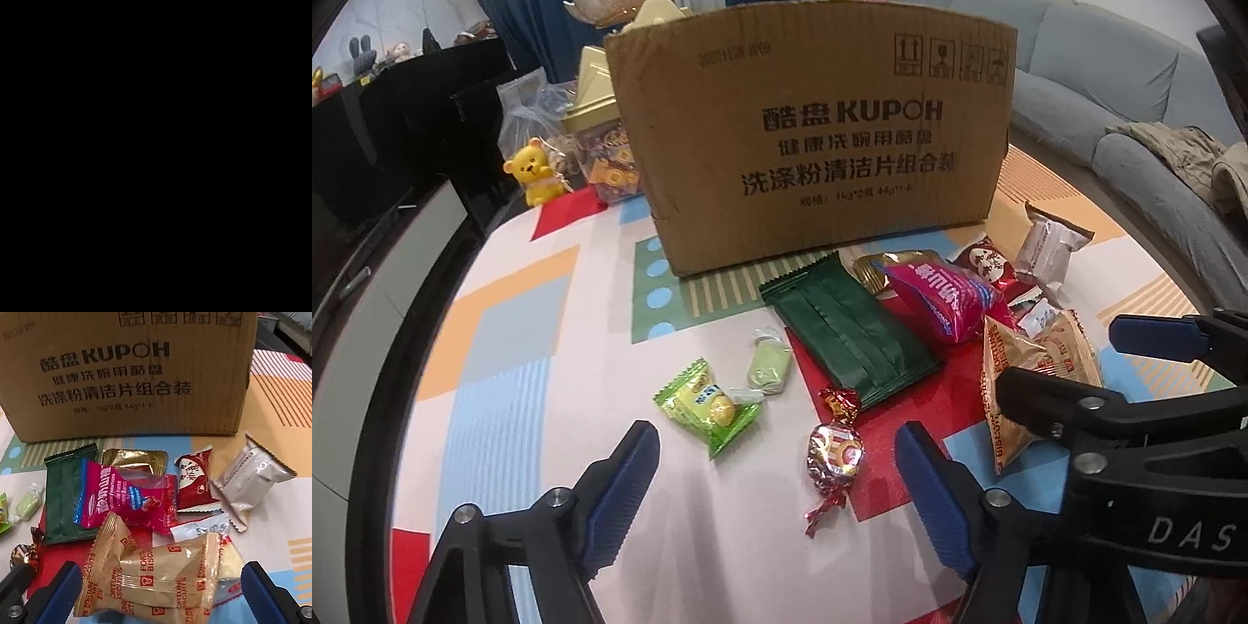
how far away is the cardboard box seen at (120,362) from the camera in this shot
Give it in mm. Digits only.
163
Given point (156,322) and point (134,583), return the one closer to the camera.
point (134,583)
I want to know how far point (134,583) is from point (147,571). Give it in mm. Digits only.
9
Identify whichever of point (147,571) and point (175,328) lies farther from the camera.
point (175,328)
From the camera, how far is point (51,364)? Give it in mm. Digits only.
162
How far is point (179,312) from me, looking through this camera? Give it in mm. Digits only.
128
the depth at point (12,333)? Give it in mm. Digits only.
134
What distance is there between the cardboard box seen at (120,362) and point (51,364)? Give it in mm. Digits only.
57
